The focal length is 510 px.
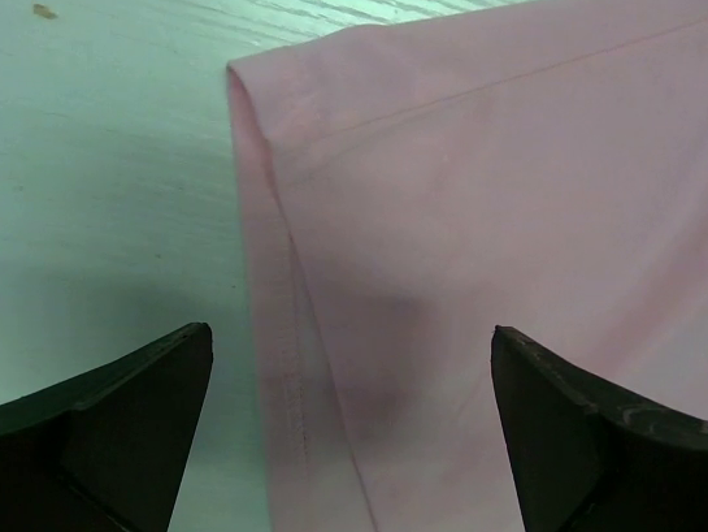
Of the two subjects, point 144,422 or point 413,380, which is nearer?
point 144,422

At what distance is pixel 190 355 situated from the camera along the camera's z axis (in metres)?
0.134

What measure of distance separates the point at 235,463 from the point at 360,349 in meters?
0.072

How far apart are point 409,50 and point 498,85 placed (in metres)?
0.033

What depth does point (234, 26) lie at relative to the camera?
16.0cm

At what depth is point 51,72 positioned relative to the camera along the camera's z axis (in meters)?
0.158

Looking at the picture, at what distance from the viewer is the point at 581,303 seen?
7.99 inches

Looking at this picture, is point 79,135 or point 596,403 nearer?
point 596,403

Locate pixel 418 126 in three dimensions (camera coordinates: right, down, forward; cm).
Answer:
(2.2, -4.8, 17.5)

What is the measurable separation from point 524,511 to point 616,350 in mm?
122

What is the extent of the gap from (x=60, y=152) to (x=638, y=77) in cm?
19.7

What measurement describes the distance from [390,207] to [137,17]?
0.099 meters

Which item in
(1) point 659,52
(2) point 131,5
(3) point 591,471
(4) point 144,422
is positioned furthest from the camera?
(1) point 659,52

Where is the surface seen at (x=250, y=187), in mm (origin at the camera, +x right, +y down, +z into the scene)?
(-35, -26, 176)

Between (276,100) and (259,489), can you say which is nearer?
(276,100)

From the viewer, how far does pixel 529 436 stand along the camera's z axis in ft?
0.363

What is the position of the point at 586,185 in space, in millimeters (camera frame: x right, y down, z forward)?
(87, -30, 188)

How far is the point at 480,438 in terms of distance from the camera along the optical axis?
21.8 cm

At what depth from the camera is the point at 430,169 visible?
0.180m

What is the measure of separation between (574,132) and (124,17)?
153 millimetres

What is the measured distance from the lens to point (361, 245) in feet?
0.610

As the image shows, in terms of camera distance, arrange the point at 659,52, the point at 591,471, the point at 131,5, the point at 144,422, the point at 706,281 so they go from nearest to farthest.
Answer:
the point at 591,471
the point at 144,422
the point at 131,5
the point at 659,52
the point at 706,281

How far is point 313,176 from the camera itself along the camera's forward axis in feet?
0.579
